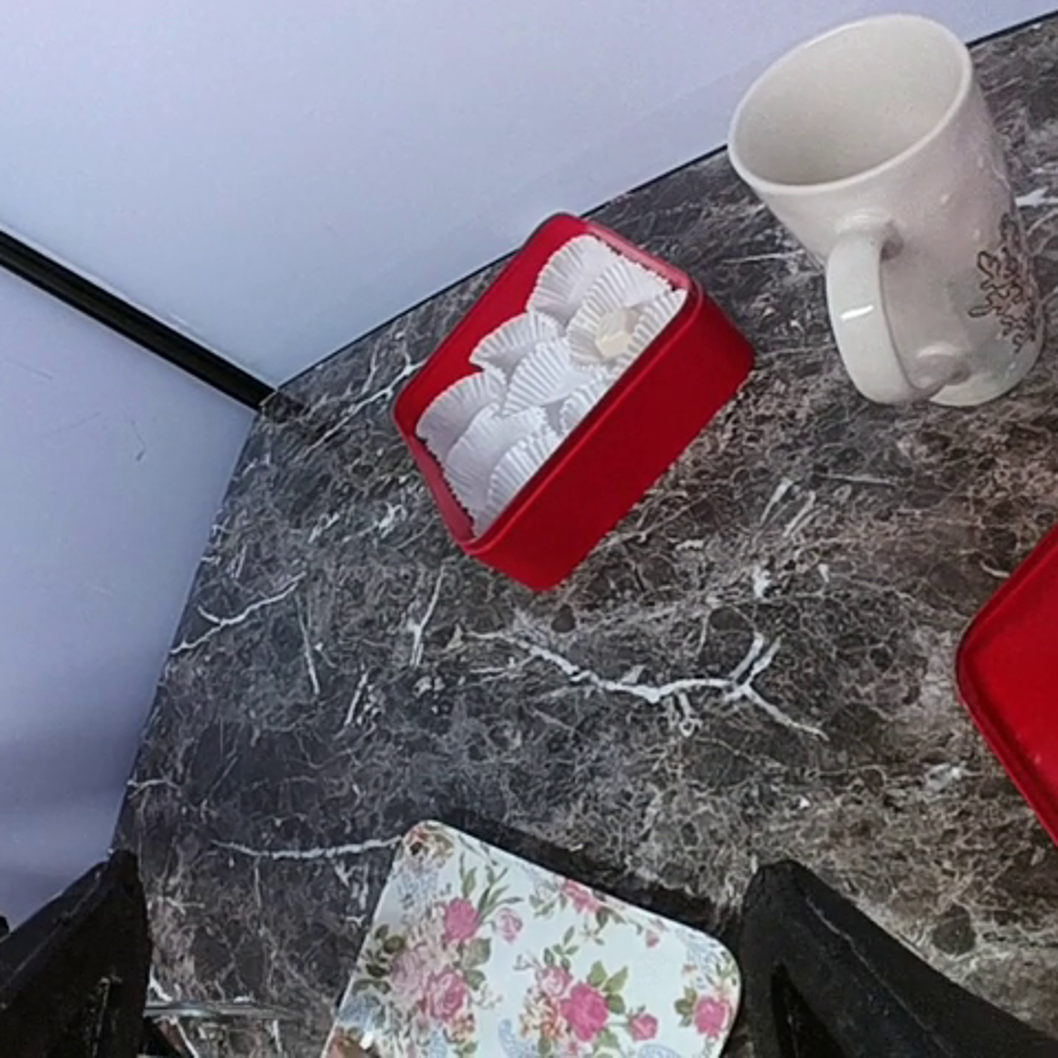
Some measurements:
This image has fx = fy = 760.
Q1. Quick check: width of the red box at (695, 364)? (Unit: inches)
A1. 7.6 inches

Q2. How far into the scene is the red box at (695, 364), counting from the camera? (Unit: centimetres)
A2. 34.9 centimetres

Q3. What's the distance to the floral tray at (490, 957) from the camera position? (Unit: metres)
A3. 0.323 metres

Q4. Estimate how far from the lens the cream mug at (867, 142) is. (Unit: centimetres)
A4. 23.3 centimetres

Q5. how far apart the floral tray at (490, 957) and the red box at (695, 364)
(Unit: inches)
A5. 12.0 inches

